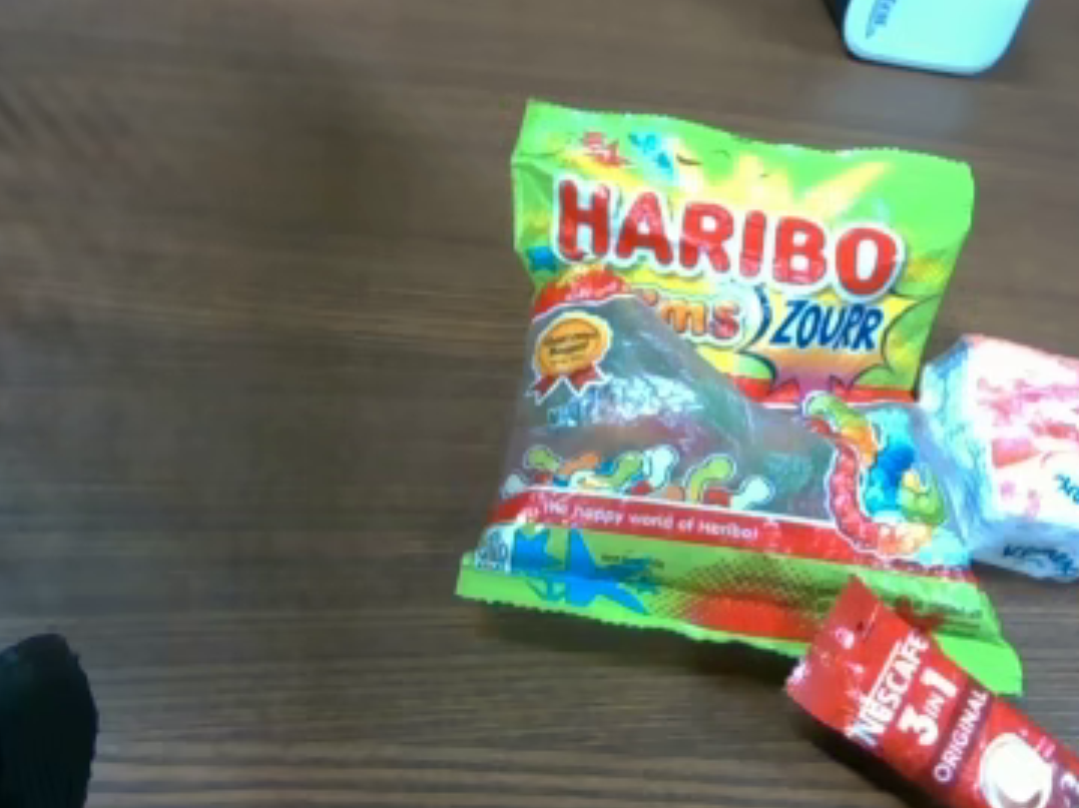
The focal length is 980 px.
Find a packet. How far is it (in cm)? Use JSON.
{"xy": [879, 686], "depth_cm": 22.4}
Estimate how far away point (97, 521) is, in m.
0.237
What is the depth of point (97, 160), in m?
0.322
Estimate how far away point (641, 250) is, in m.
0.293
